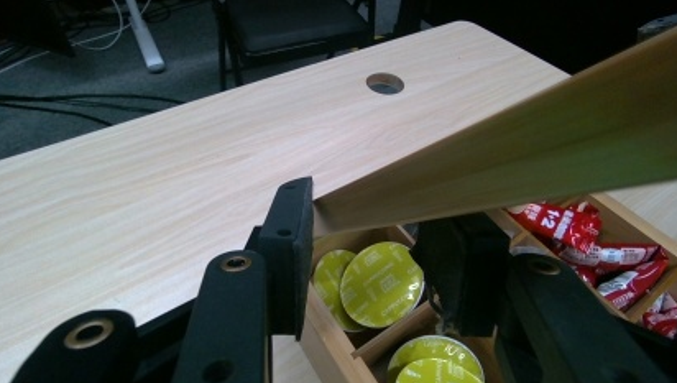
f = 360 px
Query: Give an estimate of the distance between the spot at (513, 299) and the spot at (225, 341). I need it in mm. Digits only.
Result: 53
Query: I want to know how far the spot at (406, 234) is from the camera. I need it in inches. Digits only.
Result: 8.8
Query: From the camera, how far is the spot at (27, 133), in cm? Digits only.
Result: 123.8
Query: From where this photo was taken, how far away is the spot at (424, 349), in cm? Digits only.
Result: 19.7
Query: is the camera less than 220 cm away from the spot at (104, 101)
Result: yep
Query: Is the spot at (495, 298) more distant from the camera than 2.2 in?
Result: yep
